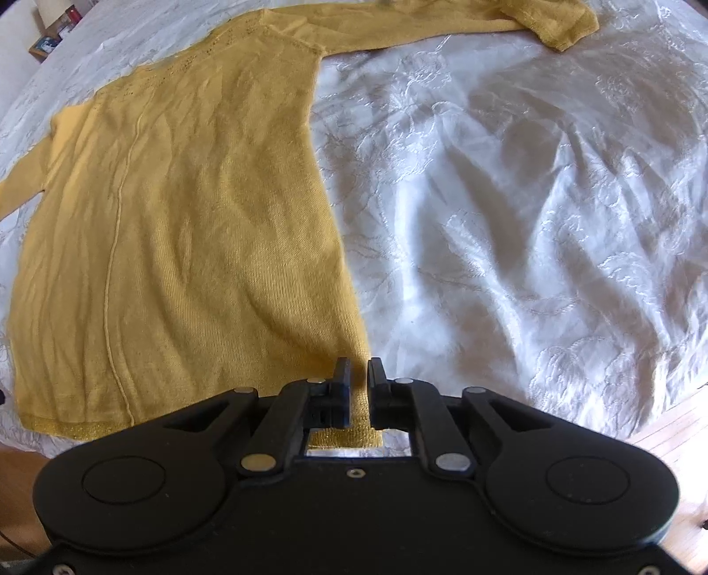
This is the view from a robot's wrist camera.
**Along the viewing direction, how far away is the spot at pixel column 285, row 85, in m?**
0.239

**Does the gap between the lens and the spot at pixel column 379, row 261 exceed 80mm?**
Yes.

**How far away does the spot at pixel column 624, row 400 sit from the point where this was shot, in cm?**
16.7

